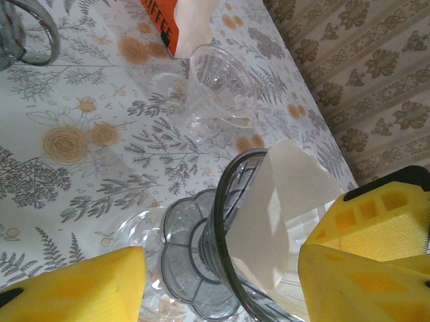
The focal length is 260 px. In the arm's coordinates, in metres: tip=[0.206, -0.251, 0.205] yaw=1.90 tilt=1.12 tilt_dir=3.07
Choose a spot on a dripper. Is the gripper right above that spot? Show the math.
Dripper: pixel (194, 254)
Where the gripper would land: (85, 289)
Offset right in the picture ≈ 0.046 m
Offset up in the picture ≈ 0.020 m
Picture right, in the arm's axes = (cos(yaw), sin(yaw)) = (cos(1.90), sin(1.90)) = (-0.323, 0.946)
Picture up, in the arm's axes = (-sin(yaw), cos(yaw)) = (-0.946, -0.323)
Move = offset right × picture right + offset up × picture up = 0.046 × (-0.323, 0.946) + 0.020 × (-0.946, -0.323) = (-0.034, 0.037) m
New position = tip + move = (0.206, -0.251) + (-0.034, 0.037) = (0.172, -0.214) m
Length of the move = √((-0.034)² + 0.037²) = 0.050 m
Lined up (within 0.02 m)? 0.050 ≥ 0.02, so no
